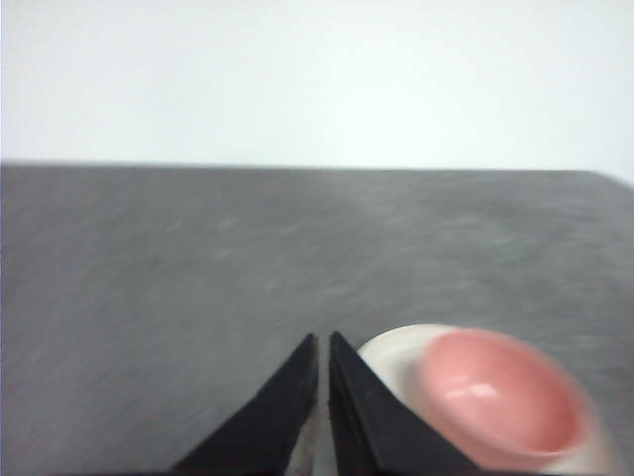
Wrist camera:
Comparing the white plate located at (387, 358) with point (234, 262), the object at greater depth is point (234, 262).
